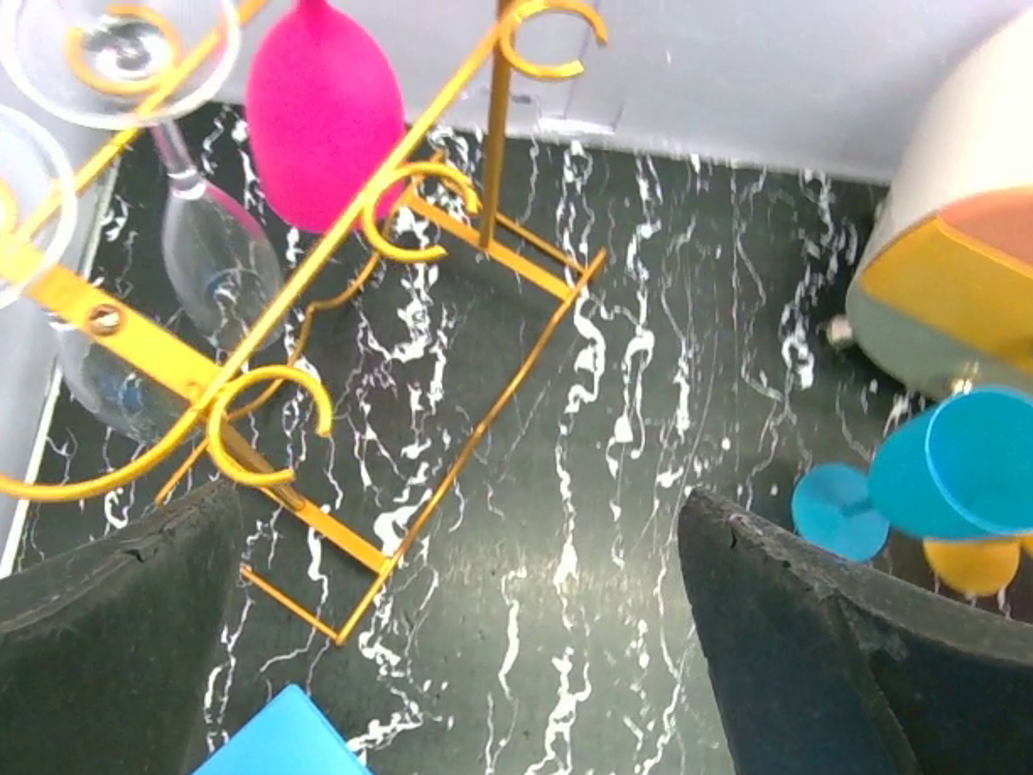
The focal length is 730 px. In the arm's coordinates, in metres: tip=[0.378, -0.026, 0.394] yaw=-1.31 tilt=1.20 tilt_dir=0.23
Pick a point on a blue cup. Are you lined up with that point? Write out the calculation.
Blue cup: at (976, 463)
Spot straight below the gripper: (422, 609)
Error right in the image ≈ 0.328 m
Error up in the image ≈ 0.079 m
Image right, in the arm's axes = (cos(yaw), sin(yaw)) = (cos(-1.31), sin(-1.31)) = (0.258, -0.966)
Image up, in the arm's axes = (-sin(yaw), cos(yaw)) = (0.966, 0.258)
Move = error right × image right + error up × image up = 0.328 × (0.258, -0.966) + 0.079 × (0.966, 0.258) = (0.161, -0.296) m
New position = tip + move = (0.378, -0.026) + (0.161, -0.296) = (0.539, -0.322) m
Distance to move = √(0.161² + (-0.296)²) = 0.337 m
Lined up (within 0.02 m)? 0.337 ≥ 0.02, so no
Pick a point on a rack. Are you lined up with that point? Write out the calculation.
Rack: at (206, 380)
Spot straight below the gripper: (422, 609)
Error right in the image ≈ -0.067 m
Error up in the image ≈ 0.042 m
Image right, in the arm's axes = (cos(yaw), sin(yaw)) = (cos(-1.31), sin(-1.31)) = (0.258, -0.966)
Image up, in the arm's axes = (-sin(yaw), cos(yaw)) = (0.966, 0.258)
Move = error right × image right + error up × image up = -0.067 × (0.258, -0.966) + 0.042 × (0.966, 0.258) = (0.023, 0.076) m
New position = tip + move = (0.378, -0.026) + (0.023, 0.076) = (0.401, 0.050) m
Distance to move = √(0.023² + 0.076²) = 0.079 m
Lined up (within 0.02 m)? 0.079 ≥ 0.02, so no
